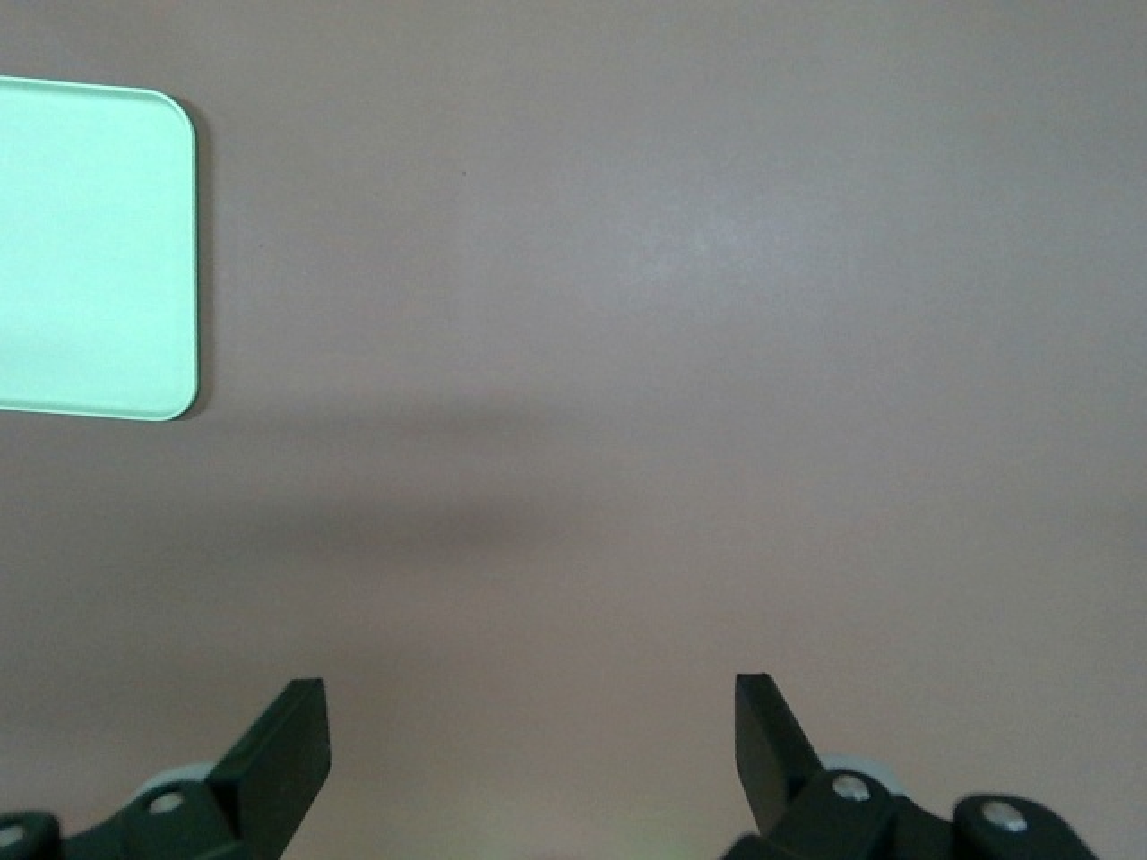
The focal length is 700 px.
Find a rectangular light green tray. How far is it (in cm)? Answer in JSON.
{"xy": [97, 160], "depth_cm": 55.6}
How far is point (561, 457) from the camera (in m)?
0.600
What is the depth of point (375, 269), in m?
0.575
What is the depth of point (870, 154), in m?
0.558
